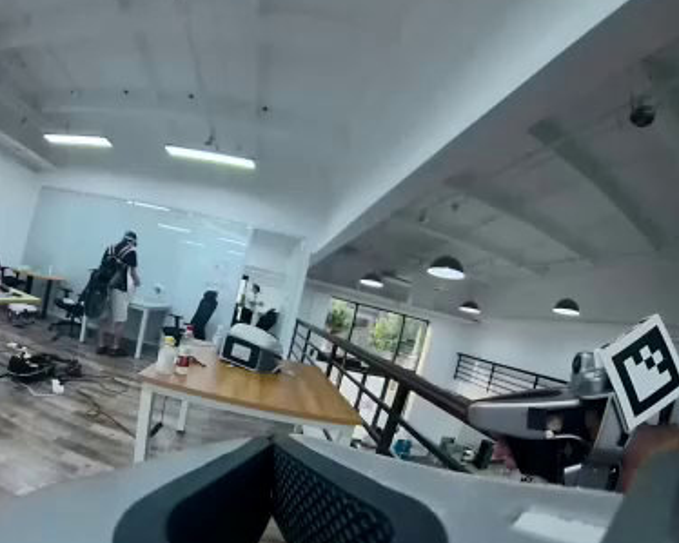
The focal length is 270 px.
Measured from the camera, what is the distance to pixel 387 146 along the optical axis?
2311 mm

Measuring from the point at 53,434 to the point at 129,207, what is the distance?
13.446ft

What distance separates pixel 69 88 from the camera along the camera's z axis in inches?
100.92

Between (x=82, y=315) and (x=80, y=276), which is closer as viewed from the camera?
(x=82, y=315)

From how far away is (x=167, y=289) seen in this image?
3851 millimetres

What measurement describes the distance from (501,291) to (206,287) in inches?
286.97

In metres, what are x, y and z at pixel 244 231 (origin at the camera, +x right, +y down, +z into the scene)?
(-1.590, -0.702, 4.445)

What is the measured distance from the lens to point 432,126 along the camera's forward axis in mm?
1607

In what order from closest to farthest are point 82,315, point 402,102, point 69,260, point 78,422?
point 78,422 < point 402,102 < point 82,315 < point 69,260

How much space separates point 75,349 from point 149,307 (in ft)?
3.684

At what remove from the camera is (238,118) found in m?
3.634

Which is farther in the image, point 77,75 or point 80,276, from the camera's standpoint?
point 80,276

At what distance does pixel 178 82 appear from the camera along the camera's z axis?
2.949 metres

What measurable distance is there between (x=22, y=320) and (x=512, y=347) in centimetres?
1017.3

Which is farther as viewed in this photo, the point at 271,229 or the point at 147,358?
the point at 271,229

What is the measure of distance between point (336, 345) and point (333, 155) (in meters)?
3.120

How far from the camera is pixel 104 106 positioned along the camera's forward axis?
2.959 meters

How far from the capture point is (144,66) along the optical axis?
2560 millimetres

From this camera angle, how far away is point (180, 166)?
165.03 inches

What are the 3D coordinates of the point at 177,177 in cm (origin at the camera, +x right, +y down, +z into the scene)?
(-276.4, -173.8, 416.5)

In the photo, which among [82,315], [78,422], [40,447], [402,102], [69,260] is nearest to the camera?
[40,447]

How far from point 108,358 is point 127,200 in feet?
9.457

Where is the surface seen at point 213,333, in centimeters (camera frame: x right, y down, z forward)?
(-199.1, 98.6, 397.9)
